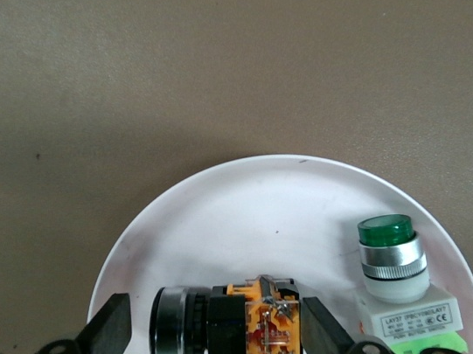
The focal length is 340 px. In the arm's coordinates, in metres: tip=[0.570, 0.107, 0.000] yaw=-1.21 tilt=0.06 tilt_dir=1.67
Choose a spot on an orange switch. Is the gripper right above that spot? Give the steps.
Orange switch: at (238, 329)
Where the gripper would land: (218, 304)
Offset right in the picture ≈ 0.011 m
Offset up in the picture ≈ 0.000 m
Picture right, in the arm's axes = (cos(yaw), sin(yaw)) = (cos(-1.21), sin(-1.21)) = (0.353, -0.936)
Picture up, in the arm's axes = (-sin(yaw), cos(yaw)) = (0.936, 0.353)
Move = offset right * picture right + offset up * picture up = 0.011 * (0.353, -0.936) + 0.000 * (0.936, 0.353) = (0.004, -0.010) m
Target = tip + move = (0.570, 0.107) + (0.004, -0.010) = (0.574, 0.097) m
Length of the move = sqrt(0.004^2 + (-0.010)^2) = 0.011 m
Lined up (within 0.02 m)? 0.011 < 0.02, so yes
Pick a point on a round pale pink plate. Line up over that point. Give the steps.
Round pale pink plate: at (245, 215)
Where the gripper would land: (218, 304)
Offset right in the picture ≈ 0.013 m
Offset up in the picture ≈ 0.041 m
Picture right, in the arm's axes = (cos(yaw), sin(yaw)) = (cos(-1.21), sin(-1.21)) = (0.353, -0.936)
Picture up, in the arm's axes = (-sin(yaw), cos(yaw)) = (0.936, 0.353)
Move = offset right * picture right + offset up * picture up = 0.013 * (0.353, -0.936) + 0.041 * (0.936, 0.353) = (0.043, 0.002) m
Target = tip + move = (0.570, 0.107) + (0.043, 0.002) = (0.613, 0.109) m
Length of the move = sqrt(0.043^2 + 0.002^2) = 0.043 m
Lined up before moving (within 0.02 m)? 0.043 >= 0.02, so no
